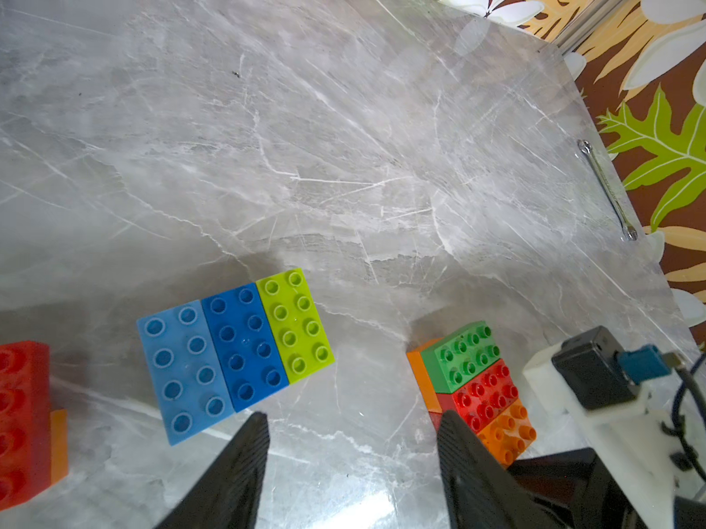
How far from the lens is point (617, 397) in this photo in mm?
154

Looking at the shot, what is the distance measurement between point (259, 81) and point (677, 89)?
69.9 cm

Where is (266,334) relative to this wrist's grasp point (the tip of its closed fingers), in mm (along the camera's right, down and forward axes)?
(-52, -9, 85)

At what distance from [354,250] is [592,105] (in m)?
0.686

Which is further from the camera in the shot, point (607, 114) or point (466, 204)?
point (607, 114)

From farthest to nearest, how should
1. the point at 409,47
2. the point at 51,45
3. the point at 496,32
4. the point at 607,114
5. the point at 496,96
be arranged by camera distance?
1. the point at 607,114
2. the point at 496,32
3. the point at 496,96
4. the point at 409,47
5. the point at 51,45

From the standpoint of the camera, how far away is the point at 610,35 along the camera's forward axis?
58.4 cm

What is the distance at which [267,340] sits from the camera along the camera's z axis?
0.180m

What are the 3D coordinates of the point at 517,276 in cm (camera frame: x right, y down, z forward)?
(19.4, 1.3, 35.0)

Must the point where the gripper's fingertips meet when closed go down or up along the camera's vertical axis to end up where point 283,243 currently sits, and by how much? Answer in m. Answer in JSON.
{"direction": "up", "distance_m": 0.066}

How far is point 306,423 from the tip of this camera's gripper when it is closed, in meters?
0.133

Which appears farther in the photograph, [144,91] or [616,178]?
[616,178]

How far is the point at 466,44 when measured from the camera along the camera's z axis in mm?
460

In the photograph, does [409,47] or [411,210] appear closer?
[411,210]

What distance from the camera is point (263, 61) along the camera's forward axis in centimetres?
28.8

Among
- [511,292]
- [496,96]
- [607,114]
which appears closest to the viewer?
[511,292]

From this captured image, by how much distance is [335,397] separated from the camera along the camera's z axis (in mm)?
225

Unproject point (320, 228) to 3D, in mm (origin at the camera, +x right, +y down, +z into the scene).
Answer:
(-29, -30, 261)

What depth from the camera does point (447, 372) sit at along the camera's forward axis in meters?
0.227

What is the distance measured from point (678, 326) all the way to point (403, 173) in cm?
52.1

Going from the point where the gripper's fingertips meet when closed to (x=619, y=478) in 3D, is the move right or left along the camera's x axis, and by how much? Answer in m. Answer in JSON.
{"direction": "right", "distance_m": 0.139}

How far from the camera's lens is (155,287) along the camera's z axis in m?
0.198

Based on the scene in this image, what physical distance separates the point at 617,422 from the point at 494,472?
0.143 metres

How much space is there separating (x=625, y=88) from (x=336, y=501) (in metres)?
0.805

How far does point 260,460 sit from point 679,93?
79.5cm

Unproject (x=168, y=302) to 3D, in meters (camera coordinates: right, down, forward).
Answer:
(-0.123, 0.024, 0.198)

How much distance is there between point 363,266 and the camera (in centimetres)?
26.8
